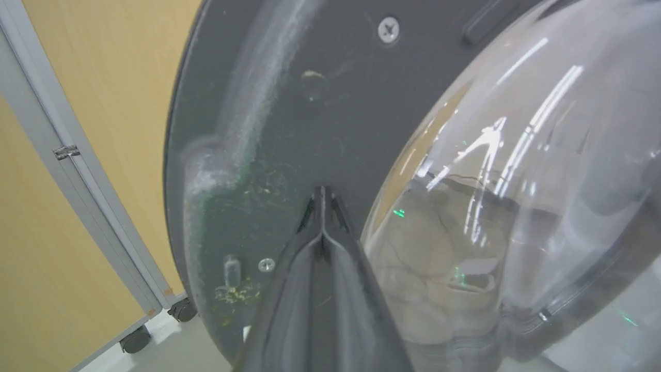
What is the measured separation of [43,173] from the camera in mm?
406

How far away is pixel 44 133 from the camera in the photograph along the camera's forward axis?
0.400m
